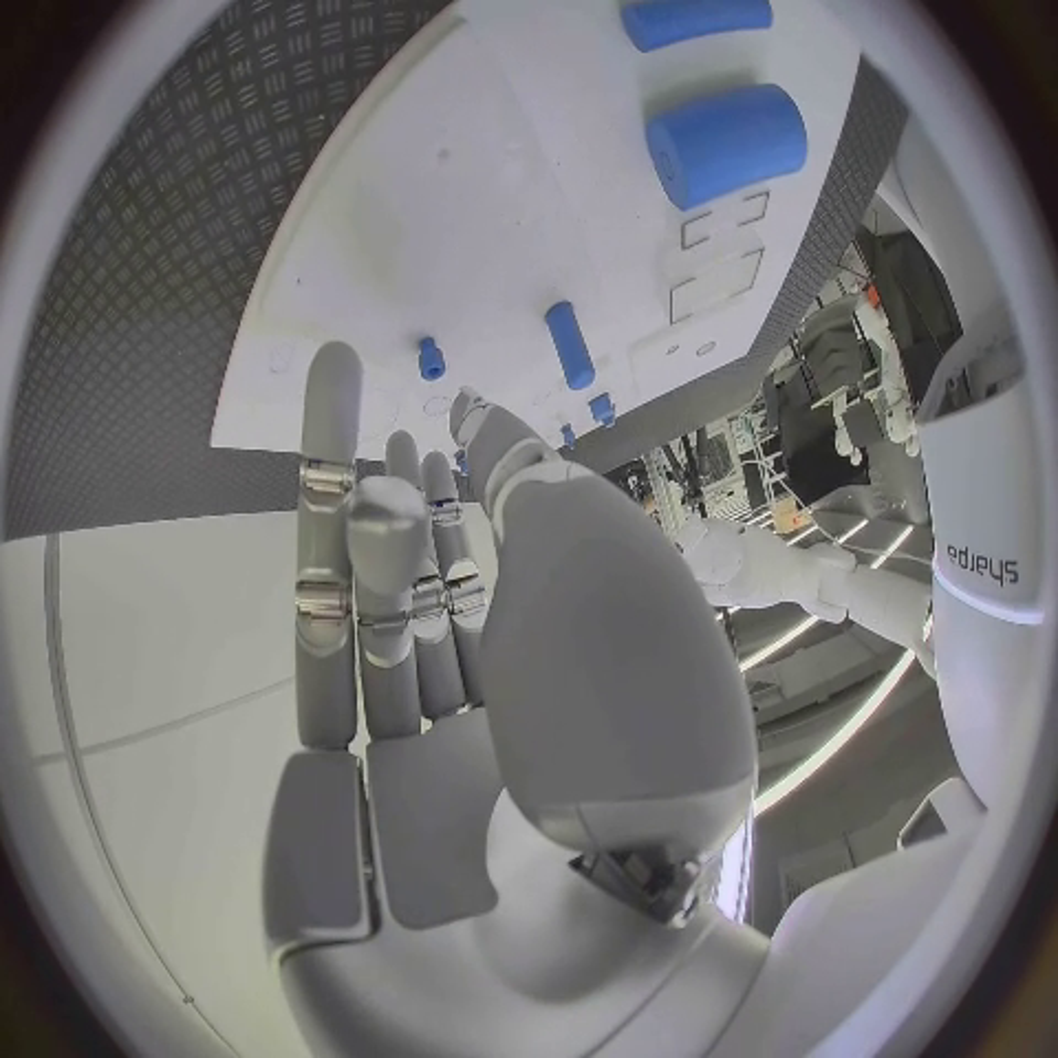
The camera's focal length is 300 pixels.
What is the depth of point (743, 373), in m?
0.366
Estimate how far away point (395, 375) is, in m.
0.166
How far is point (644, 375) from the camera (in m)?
0.277
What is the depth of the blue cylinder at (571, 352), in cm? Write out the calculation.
Actual size: about 4.3 cm
Endpoints: (556, 306), (584, 387)
Apparent size = sqrt((584 - 556)^2 + (387 - 306)^2) = 86 px
Distance = focal length * actual size / apparent size = 300 * 4.3 / 86 = 15.0 cm
